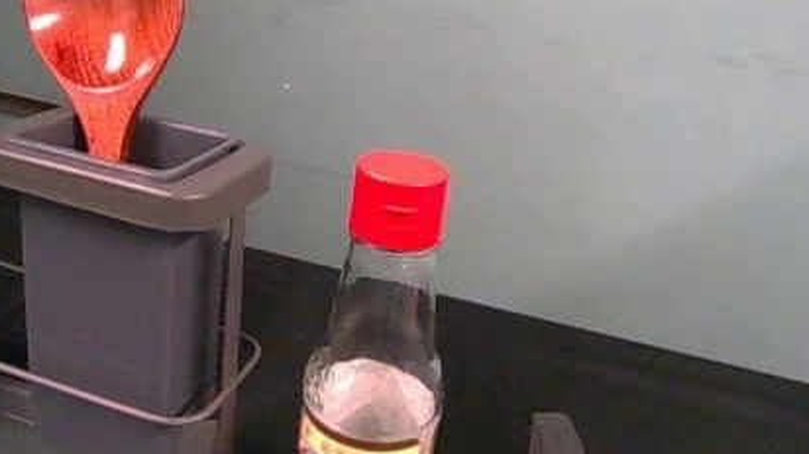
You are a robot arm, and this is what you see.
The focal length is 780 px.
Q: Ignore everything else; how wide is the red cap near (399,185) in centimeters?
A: Roughly 2.7 cm.
